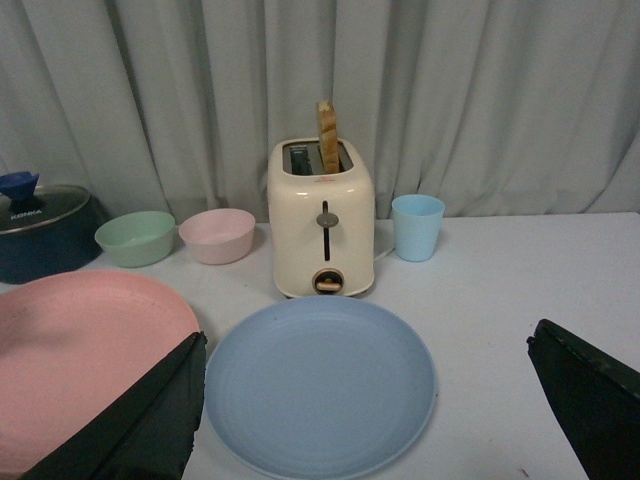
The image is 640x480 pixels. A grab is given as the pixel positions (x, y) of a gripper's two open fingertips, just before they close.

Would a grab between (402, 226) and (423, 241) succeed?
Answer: No

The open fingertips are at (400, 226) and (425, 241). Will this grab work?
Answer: No

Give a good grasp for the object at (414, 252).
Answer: [[386, 227], [444, 236]]

